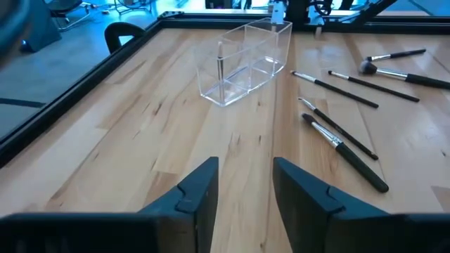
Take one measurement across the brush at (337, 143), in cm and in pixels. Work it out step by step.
Physical size ≈ 13.6 cm
Opposite edges: (305, 113), (386, 191)
Size in pixels = sqrt((386 - 305)^2 + (191 - 113)^2) = 112 px
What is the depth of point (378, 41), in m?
0.51
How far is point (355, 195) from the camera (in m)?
0.23
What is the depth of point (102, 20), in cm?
354.4
